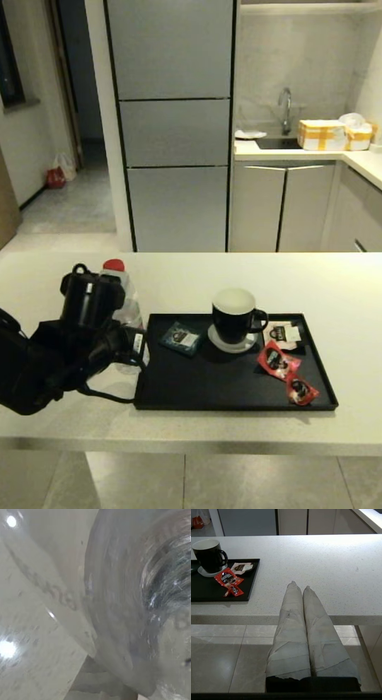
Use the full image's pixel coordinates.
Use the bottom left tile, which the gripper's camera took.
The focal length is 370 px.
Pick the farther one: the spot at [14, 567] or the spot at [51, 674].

The spot at [14, 567]

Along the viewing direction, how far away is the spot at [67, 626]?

0.303 m

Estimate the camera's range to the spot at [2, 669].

0.308 m

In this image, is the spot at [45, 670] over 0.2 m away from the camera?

Yep

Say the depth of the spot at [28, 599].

0.326 m

